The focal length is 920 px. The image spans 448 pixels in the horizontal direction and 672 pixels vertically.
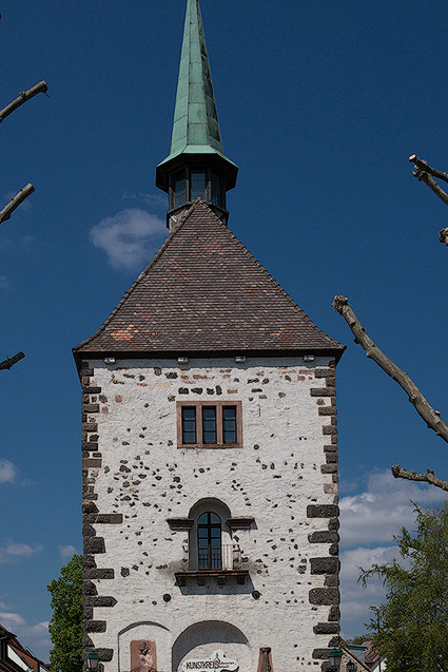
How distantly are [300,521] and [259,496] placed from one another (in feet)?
3.95

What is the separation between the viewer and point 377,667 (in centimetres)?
6875

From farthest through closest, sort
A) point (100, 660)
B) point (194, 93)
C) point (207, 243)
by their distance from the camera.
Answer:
point (194, 93), point (207, 243), point (100, 660)

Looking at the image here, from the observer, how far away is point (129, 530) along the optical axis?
74.7ft

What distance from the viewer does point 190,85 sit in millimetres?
34665

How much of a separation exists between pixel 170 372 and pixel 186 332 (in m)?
1.28

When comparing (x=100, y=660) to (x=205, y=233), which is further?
(x=205, y=233)

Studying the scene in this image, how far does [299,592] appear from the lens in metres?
22.6

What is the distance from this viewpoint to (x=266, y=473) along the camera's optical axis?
23400mm

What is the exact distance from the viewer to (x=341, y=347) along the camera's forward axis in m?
24.3

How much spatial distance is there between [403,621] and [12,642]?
89.9 feet

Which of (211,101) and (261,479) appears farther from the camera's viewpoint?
(211,101)

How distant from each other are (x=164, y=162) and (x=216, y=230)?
4772mm

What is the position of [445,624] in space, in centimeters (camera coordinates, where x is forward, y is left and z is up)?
(3190, -768, -1000)

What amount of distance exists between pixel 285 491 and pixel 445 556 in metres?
12.1

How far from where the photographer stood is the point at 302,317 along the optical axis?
1007 inches

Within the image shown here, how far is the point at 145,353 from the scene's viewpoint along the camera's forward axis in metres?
24.0

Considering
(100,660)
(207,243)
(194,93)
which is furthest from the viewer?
(194,93)

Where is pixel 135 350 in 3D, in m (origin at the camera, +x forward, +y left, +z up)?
(23.95, 2.32, -0.39)

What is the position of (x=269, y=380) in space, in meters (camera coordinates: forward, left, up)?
(24.15, -1.19, -1.17)

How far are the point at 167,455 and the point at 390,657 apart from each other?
15.7 metres

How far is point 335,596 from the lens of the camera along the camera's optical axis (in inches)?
894

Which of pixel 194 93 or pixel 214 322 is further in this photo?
pixel 194 93
